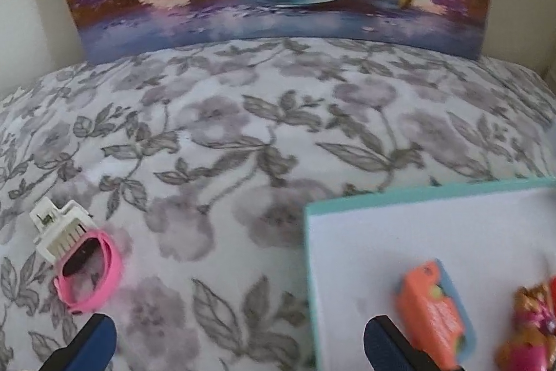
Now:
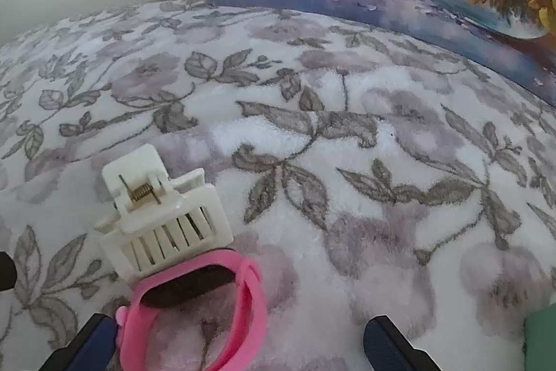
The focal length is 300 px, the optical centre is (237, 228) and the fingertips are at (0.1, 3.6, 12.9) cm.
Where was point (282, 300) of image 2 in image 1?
[125, 254]
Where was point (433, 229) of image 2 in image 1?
[213, 190]
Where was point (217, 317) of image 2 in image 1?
[97, 271]
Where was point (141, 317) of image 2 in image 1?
[65, 281]
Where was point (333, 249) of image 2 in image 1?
[149, 220]
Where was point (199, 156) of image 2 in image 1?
[82, 190]
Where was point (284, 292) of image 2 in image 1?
[126, 250]
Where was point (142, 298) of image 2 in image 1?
[62, 271]
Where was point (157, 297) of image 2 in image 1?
[68, 269]
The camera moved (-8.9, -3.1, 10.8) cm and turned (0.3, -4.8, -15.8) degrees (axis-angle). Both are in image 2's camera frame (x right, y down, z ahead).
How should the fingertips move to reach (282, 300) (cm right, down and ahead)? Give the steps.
Match in image 1: (125, 254)
Lens distortion: too large to triangulate
Depth by eye ≈ 12.1 cm
Right of the camera = (x - centre x) × depth / focal length = (282 - 237) × 12.1 / 300 = 1.8 cm
Down from the camera = (y - centre y) × depth / focal length = (300 - 228) × 12.1 / 300 = 2.9 cm
Offset = (right, down, depth) - fingertips = (1.8, 2.9, 12.1) - (0.1, 3.6, 12.9) = (1.7, -0.7, -0.8) cm
Would the fingertips close on that exact spot? yes
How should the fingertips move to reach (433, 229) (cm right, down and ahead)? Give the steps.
Match in image 1: (213, 190)
Lens distortion: too large to triangulate
Depth by eye ≈ 12.8 cm
Right of the camera ≈ 9.9 cm
Down from the camera ≈ 0.1 cm
Offset = (right, down, depth) - fingertips = (9.9, 0.1, 12.8) - (0.1, 3.6, 12.9) = (9.8, -3.5, -0.1) cm
Would the fingertips close on that exact spot? no
